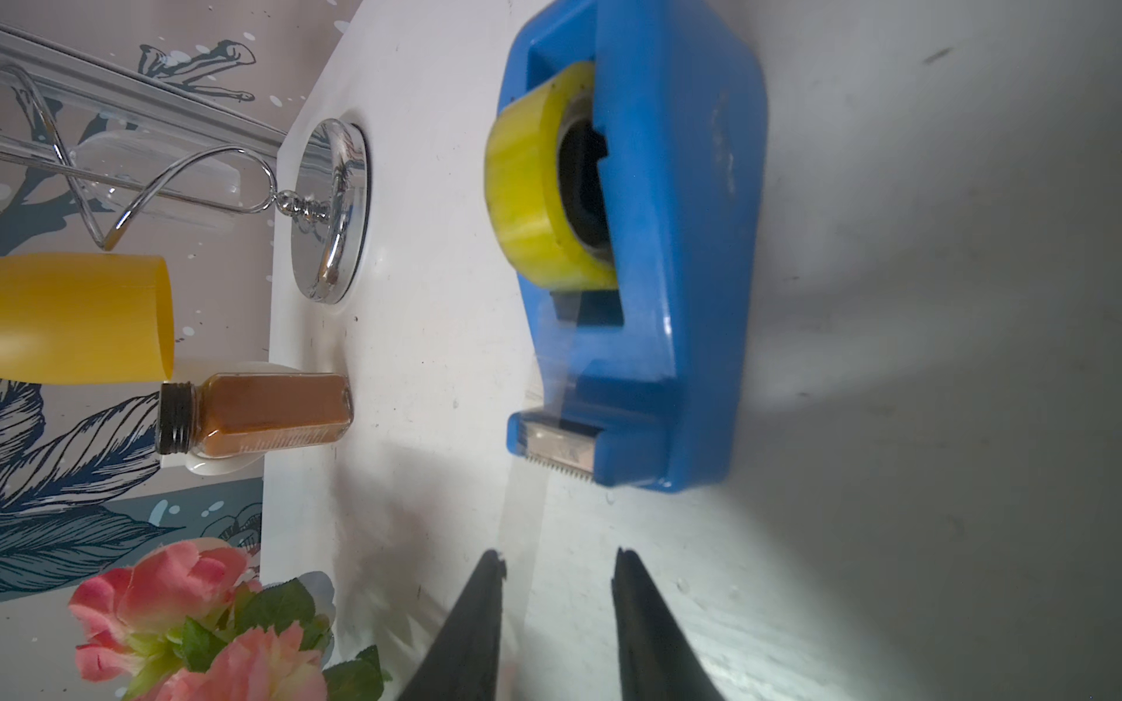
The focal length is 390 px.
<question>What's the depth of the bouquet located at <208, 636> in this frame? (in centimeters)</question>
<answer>Approx. 21.9 centimeters</answer>
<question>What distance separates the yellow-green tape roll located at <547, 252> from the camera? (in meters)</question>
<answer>Approx. 0.084 meters</answer>
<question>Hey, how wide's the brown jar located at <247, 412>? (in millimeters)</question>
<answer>Approx. 52 millimeters</answer>
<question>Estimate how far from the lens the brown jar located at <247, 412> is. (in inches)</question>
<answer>Approx. 10.2 inches</answer>
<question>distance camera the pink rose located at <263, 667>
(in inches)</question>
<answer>Approx. 6.2 inches</answer>
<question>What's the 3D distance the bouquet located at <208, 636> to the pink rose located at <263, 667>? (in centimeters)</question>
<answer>Approx. 10.3 centimeters</answer>
